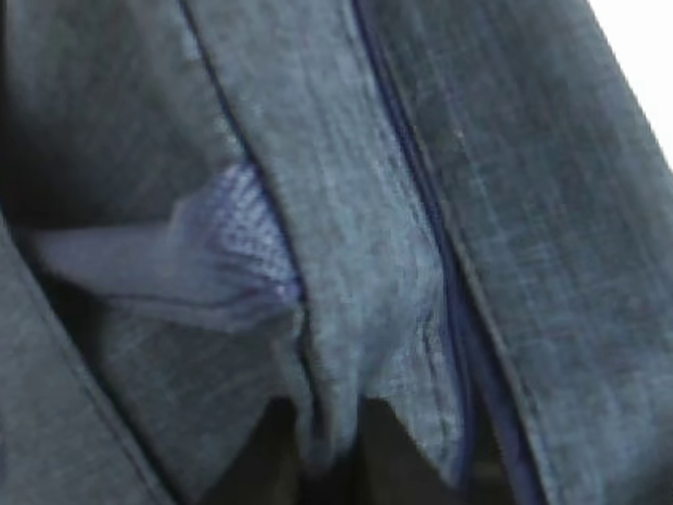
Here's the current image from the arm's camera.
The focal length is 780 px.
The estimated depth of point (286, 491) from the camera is 9.0 cm.
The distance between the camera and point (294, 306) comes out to 10.1 cm.
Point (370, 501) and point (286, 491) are 1.0 cm apart.
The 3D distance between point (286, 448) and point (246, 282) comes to 2.2 cm.
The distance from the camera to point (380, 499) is 8.7 cm.
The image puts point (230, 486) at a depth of 8.9 cm.
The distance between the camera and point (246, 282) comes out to 10.2 cm.
